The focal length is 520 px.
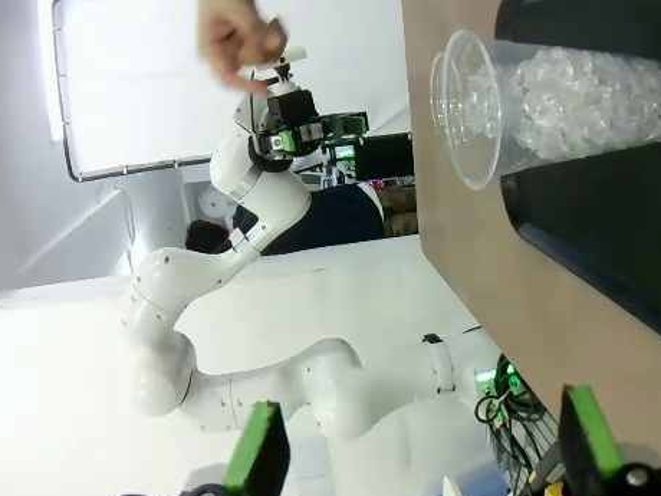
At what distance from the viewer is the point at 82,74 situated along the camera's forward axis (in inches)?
92.83

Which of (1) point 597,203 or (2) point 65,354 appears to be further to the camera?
(2) point 65,354

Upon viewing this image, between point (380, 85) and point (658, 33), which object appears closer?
point (658, 33)

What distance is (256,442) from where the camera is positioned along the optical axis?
12.1 centimetres

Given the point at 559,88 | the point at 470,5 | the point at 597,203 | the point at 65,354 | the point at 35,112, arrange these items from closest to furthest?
the point at 559,88
the point at 597,203
the point at 470,5
the point at 65,354
the point at 35,112

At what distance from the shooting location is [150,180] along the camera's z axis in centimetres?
414.5

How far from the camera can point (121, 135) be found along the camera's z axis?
2430 millimetres

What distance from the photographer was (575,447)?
0.375 feet

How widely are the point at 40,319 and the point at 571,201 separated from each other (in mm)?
1461

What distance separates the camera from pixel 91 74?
7.741 feet

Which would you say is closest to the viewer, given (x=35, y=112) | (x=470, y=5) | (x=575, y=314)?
(x=575, y=314)

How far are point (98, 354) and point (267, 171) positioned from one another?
3.233ft

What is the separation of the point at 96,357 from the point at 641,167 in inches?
58.29

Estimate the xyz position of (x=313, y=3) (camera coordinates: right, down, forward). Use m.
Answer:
(-0.092, -1.138, 2.268)

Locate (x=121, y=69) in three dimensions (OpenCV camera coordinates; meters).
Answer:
(-1.046, -0.873, 2.360)

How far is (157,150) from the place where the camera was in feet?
8.05

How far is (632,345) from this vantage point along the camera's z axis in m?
0.43

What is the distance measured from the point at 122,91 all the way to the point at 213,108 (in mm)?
483

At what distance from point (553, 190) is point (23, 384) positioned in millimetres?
1612

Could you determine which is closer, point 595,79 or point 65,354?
point 595,79

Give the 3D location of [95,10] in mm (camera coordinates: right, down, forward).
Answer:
(-1202, -1181, 2278)

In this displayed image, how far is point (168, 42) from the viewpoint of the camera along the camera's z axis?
2334 millimetres

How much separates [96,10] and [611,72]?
8.691 ft
